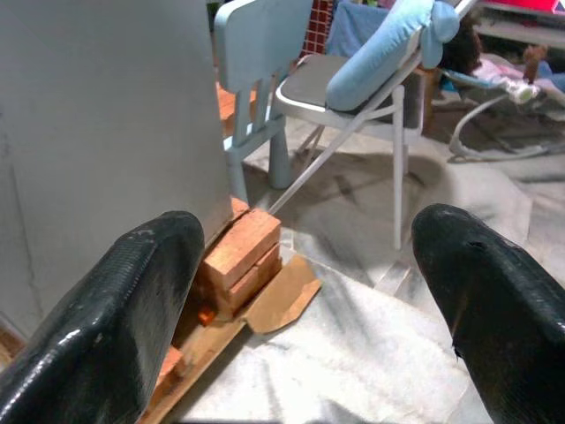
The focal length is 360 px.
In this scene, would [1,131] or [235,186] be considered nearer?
[1,131]

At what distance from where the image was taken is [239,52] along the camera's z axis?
758mm

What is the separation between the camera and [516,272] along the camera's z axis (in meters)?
0.065

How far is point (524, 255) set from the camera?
0.069 meters

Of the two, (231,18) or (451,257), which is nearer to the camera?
(451,257)

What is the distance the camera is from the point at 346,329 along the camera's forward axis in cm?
88.2

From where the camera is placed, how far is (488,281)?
6.9cm

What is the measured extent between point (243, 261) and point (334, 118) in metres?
0.404

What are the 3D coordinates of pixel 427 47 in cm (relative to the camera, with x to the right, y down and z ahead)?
(27.4, -31.3, 68.0)

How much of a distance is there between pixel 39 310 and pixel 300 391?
0.543 metres

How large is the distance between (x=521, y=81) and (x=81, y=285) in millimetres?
1638

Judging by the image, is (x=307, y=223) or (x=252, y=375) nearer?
(x=252, y=375)

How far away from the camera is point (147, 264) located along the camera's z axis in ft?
0.222

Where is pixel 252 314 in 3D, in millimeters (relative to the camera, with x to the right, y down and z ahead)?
(-73, 237, 820)

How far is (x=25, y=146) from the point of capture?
0.374 meters

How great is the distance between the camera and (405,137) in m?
0.858

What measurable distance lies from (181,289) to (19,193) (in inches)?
15.61
